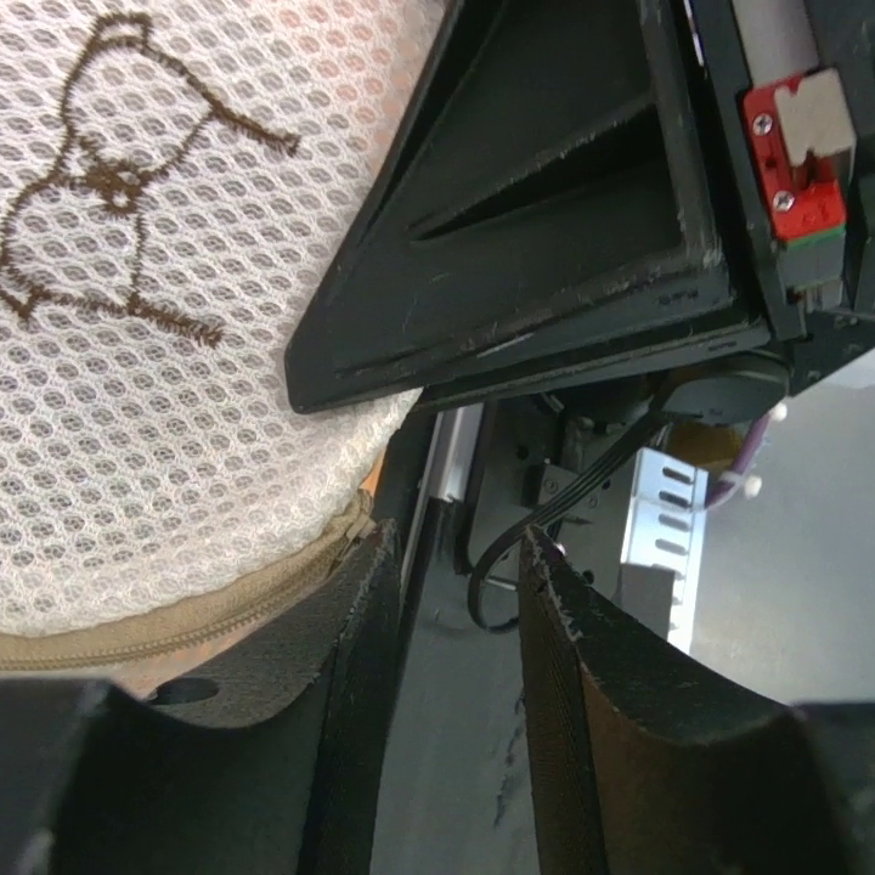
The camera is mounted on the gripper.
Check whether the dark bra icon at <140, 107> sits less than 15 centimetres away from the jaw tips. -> yes
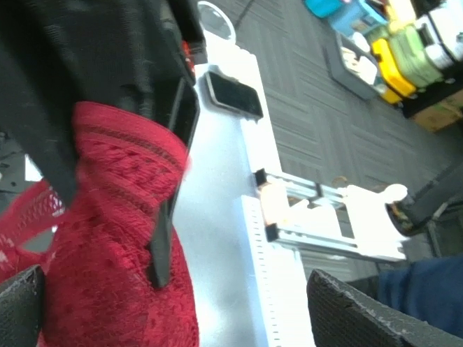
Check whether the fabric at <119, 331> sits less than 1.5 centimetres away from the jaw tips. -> no
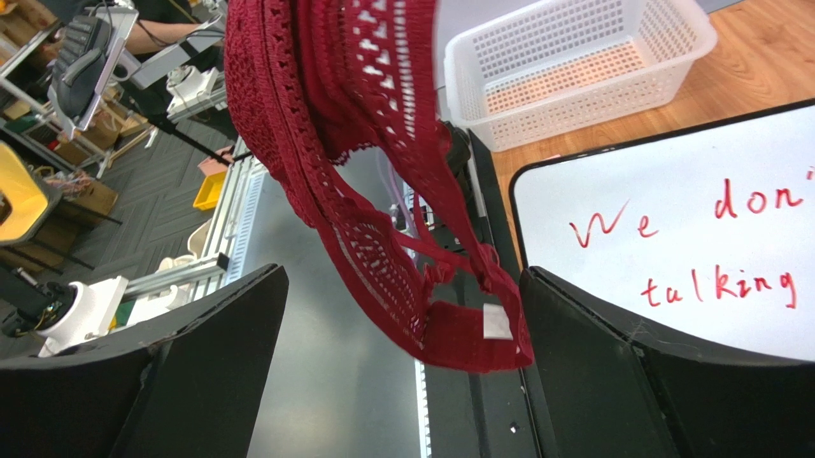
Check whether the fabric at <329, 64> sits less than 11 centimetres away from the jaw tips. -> yes
